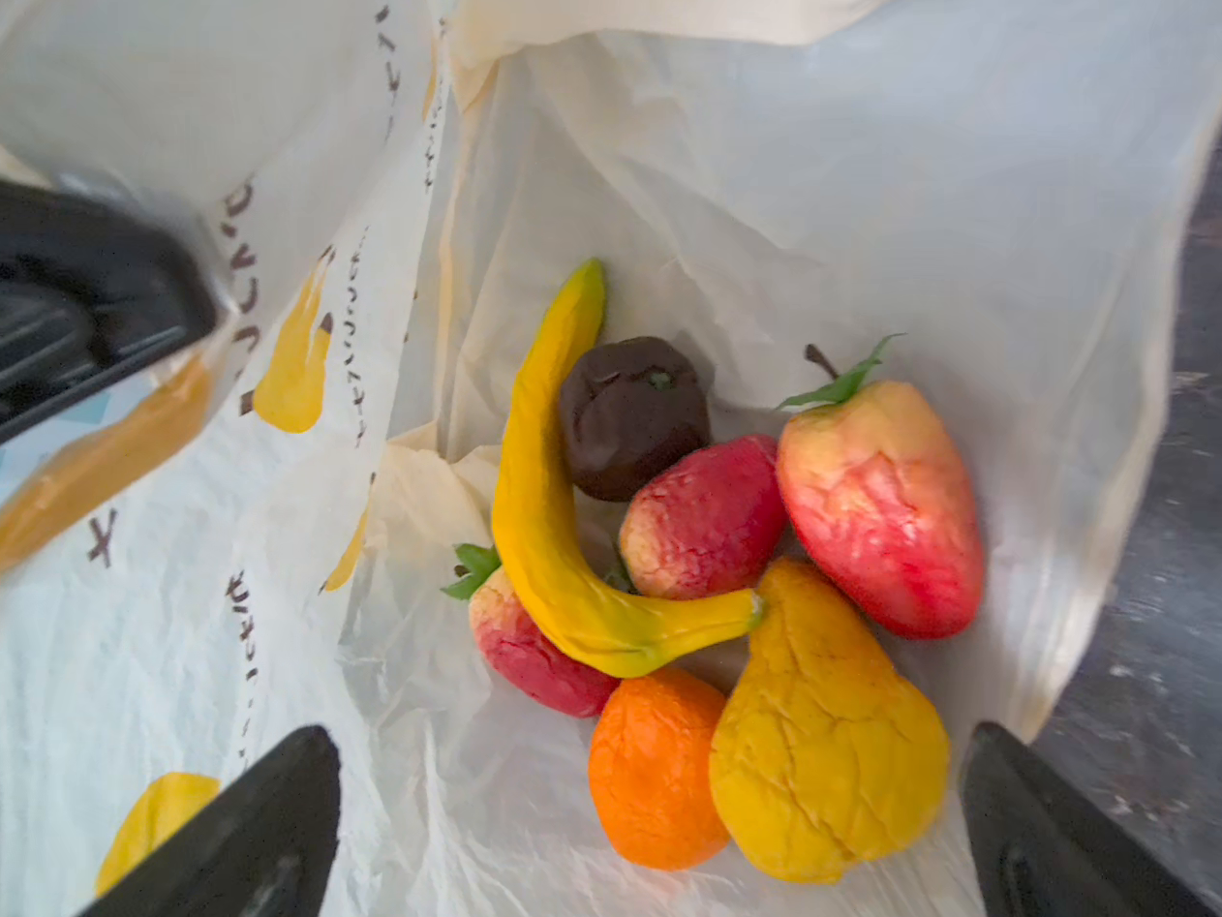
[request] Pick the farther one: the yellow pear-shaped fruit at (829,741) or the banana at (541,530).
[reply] banana
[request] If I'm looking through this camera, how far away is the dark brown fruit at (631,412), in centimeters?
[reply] 24.3
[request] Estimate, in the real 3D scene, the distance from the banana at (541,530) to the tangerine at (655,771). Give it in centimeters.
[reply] 8.7
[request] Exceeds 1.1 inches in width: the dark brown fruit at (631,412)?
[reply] yes
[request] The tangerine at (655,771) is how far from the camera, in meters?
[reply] 0.220
